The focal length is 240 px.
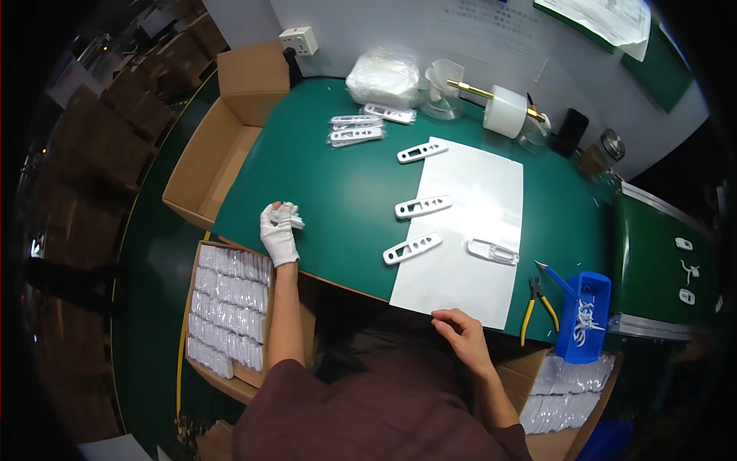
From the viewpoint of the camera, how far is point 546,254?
1.424 ft

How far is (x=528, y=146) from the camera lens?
1.617ft

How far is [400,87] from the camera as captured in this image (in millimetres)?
483

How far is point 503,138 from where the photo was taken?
505 mm

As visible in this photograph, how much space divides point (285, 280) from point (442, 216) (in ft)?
1.08

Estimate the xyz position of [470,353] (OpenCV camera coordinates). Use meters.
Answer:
(0.161, 0.189, 0.332)

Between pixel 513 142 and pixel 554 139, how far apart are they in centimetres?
15.5

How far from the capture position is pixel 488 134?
0.51 meters

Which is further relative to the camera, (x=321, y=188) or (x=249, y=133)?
(x=249, y=133)

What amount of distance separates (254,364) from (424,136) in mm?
717

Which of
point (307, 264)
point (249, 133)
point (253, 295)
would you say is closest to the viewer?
point (307, 264)

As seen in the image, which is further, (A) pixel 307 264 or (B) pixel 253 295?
(B) pixel 253 295

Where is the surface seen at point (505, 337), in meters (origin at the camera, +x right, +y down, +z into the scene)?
(0.349, 0.261, 0.513)

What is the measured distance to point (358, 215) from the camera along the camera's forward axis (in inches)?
19.71

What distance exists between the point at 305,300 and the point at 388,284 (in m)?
0.28

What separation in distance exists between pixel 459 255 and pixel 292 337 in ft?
1.19

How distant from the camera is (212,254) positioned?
0.59 metres

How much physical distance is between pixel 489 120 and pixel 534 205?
0.22 meters

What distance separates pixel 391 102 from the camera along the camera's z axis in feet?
1.79

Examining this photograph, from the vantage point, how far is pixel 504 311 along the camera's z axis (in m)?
0.41

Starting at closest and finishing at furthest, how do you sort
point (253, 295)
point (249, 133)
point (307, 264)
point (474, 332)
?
point (474, 332) → point (307, 264) → point (253, 295) → point (249, 133)

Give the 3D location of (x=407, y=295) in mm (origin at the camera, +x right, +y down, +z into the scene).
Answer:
(66, 109, 441)
